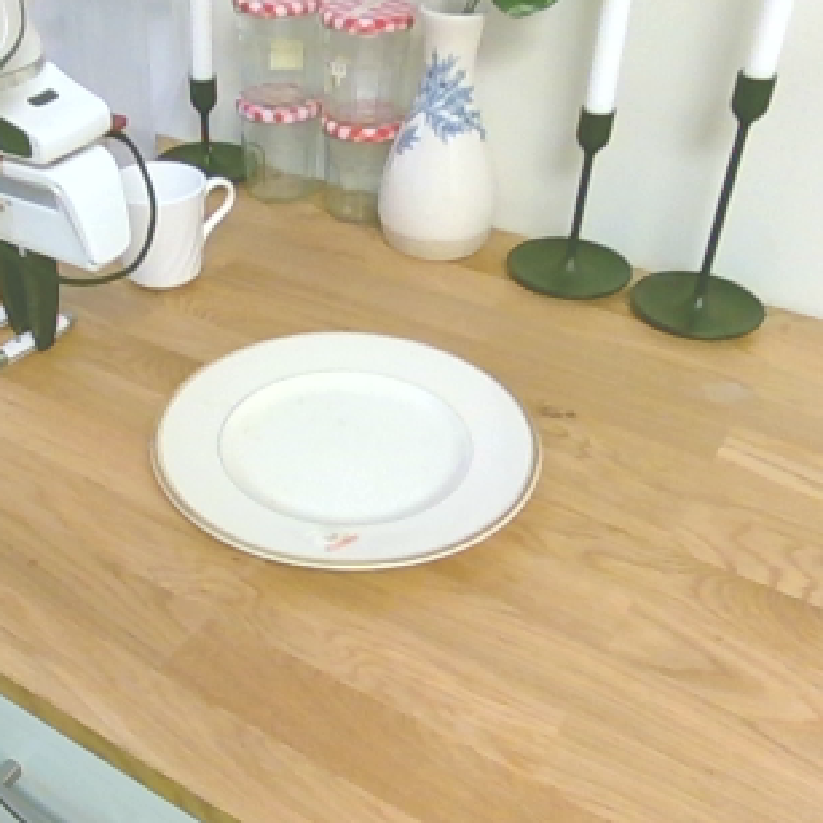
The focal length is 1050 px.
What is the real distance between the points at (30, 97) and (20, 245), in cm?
11.6
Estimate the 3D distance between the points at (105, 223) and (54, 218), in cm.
3.5
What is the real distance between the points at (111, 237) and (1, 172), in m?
0.09
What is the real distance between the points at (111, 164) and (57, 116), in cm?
4.6
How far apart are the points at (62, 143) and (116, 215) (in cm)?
6.2
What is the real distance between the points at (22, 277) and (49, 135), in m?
0.15
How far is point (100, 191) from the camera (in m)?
0.68
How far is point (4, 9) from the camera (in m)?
0.59
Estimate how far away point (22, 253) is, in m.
0.75
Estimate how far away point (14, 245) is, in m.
0.75
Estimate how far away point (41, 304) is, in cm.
78.3
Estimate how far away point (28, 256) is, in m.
0.75
